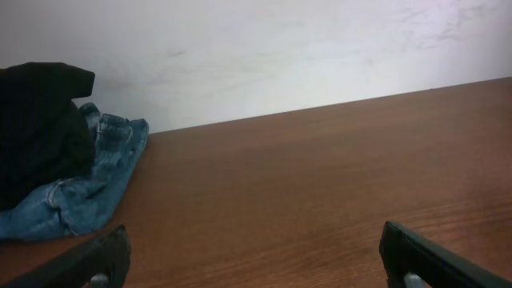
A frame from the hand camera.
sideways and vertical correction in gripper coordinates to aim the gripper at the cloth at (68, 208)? It's 23.3cm left and 13.8cm down in the gripper's frame.
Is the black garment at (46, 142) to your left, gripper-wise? Yes.
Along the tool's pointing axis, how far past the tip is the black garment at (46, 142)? Roughly 23.9cm.
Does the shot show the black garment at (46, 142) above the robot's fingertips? Yes.
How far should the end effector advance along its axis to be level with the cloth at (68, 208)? Looks like 17.9cm.
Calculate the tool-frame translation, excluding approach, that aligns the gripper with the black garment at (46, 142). Go 28.2cm left and 7.7cm down.
